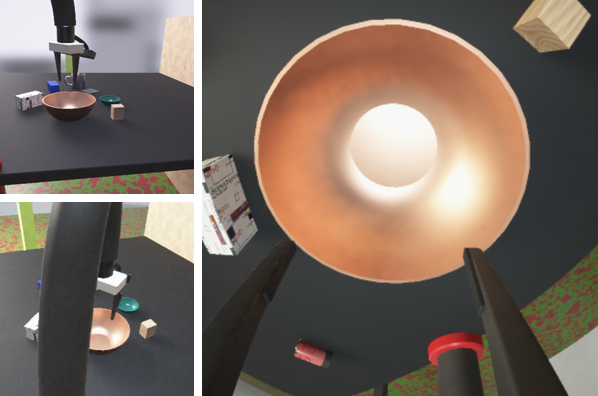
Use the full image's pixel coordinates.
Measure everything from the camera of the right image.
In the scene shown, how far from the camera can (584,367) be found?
1393 millimetres

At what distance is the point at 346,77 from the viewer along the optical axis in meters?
0.16

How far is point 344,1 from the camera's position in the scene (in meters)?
0.15

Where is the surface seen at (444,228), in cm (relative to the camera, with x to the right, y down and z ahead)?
(3.7, 2.6, 20.4)

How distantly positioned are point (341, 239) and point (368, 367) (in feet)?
1.14

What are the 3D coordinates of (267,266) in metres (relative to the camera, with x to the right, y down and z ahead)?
(-0.051, 0.026, 0.085)

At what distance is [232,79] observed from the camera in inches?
7.17

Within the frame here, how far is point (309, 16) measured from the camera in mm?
159

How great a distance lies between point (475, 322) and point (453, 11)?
0.37 metres

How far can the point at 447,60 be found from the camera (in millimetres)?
139

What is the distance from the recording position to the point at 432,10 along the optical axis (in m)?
0.15

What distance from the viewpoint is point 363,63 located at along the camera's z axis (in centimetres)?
15.4

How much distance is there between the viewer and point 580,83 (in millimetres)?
169

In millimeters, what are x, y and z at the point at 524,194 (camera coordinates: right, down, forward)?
(122, -4, 222)

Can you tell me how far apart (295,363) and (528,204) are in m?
0.53

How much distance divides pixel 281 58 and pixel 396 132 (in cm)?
12.3
